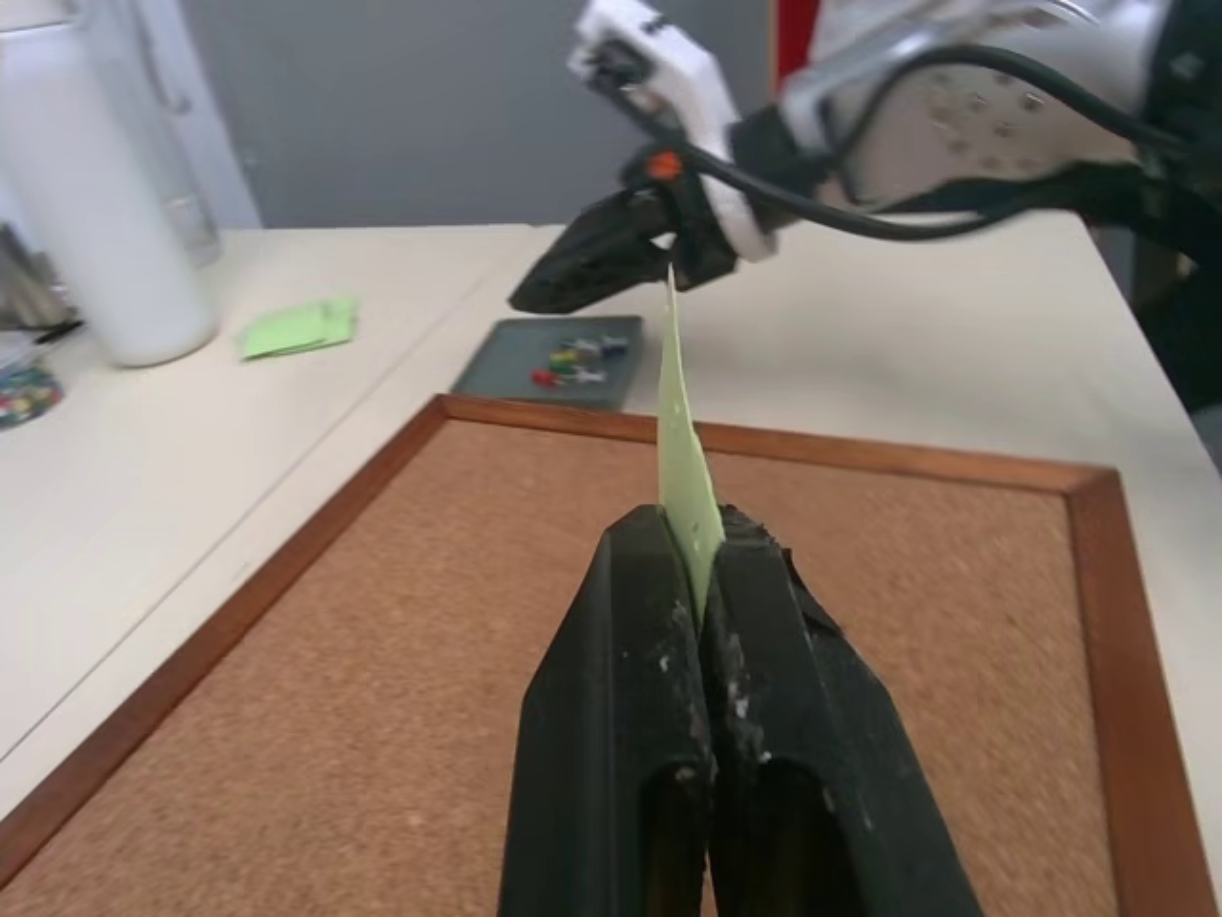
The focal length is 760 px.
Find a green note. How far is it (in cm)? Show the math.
Location: (325, 323)
Endpoints: (243, 340), (353, 317)
Span in the image = √((353 - 243)² + (340 - 317)²) = 112 px
Physical span ≈ 7.4 cm
Distance from the camera = focal length · physical span / span in the image = 760 · 7.4 / 112 = 50.2 cm
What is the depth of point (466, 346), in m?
0.462
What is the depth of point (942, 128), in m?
0.254
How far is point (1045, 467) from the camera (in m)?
0.283
